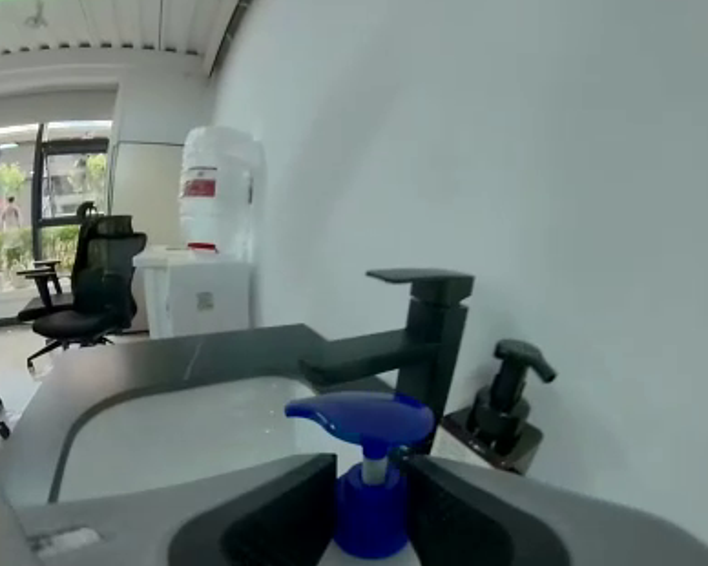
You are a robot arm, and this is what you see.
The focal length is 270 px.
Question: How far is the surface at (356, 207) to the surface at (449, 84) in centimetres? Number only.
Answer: 23.4

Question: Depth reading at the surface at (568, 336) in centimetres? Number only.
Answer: 20.2

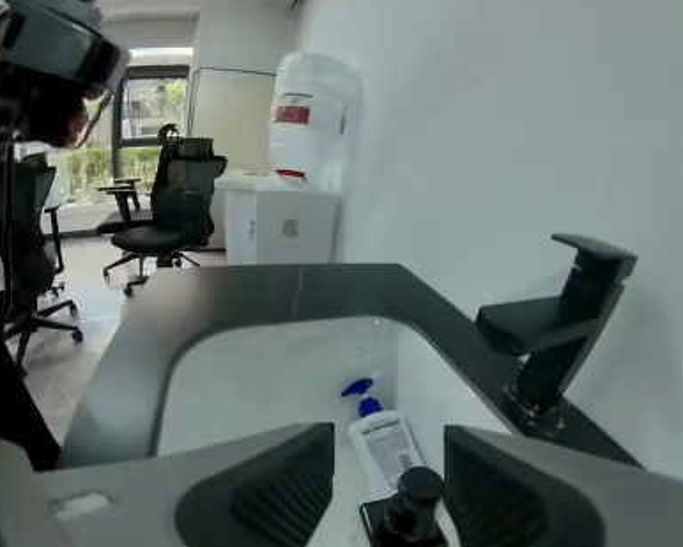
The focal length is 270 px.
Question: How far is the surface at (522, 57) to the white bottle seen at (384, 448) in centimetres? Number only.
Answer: 58.1

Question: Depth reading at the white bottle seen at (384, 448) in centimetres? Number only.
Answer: 28.7

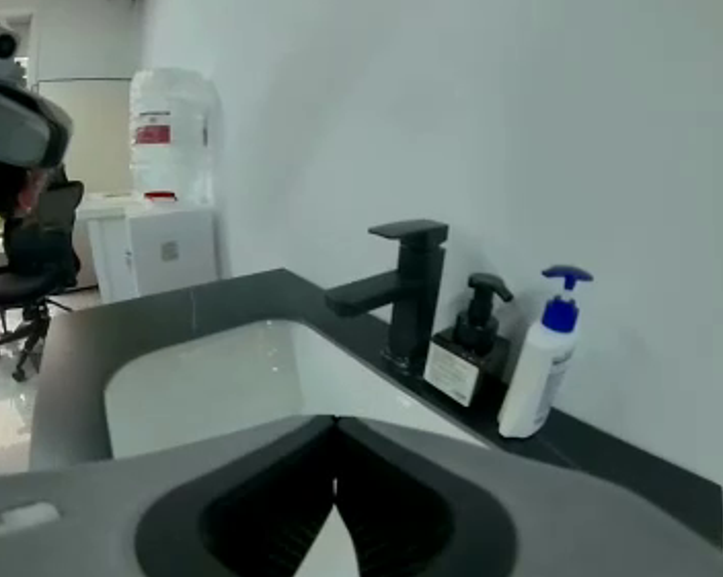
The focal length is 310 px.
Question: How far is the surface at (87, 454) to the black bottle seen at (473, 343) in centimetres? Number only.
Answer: 40.6

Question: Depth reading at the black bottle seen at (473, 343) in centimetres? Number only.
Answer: 32.4

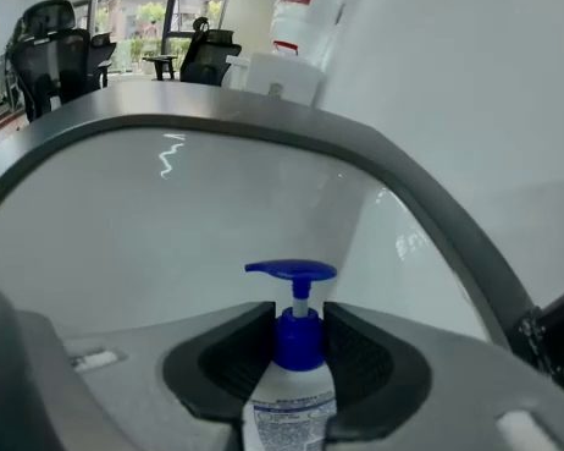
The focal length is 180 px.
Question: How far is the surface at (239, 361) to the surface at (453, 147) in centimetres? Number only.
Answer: 31.2

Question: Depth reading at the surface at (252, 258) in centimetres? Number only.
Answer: 18.0

